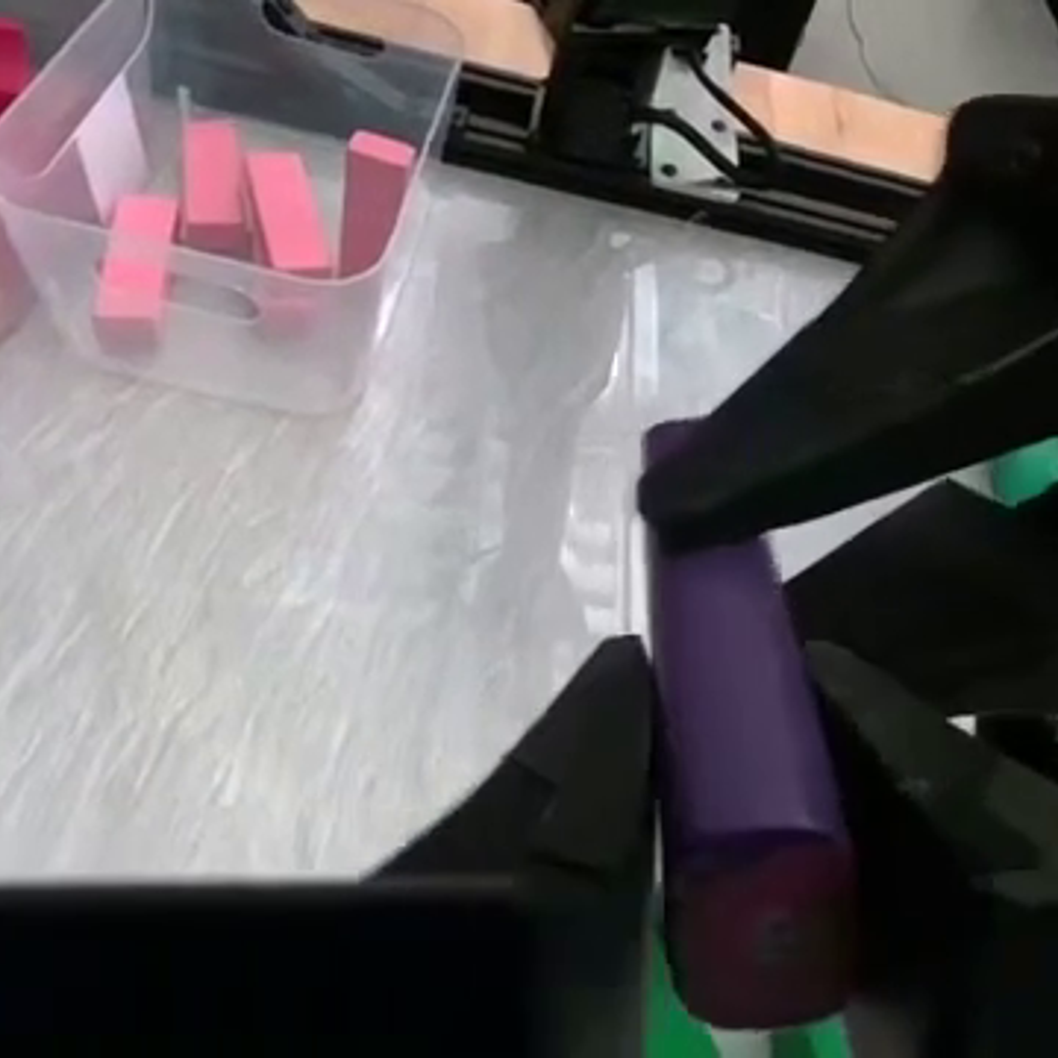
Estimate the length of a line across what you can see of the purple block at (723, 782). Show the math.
Physical span ≈ 1.4 cm
Opposite edges: (665, 785), (832, 777)
Span in pixels = √((832 - 665)² + (785 - 777)²) = 167 px
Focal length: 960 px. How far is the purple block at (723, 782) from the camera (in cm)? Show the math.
Distance = focal length × physical span / span in pixels = 960 × 1.4 / 167 = 8.0 cm
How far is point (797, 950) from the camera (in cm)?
7.7
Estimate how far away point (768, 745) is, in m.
0.083
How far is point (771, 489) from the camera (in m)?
0.110
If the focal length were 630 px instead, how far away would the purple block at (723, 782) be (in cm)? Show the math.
Distance = focal length × physical span / span in pixels = 630 × 1.4 / 167 = 5.3 cm
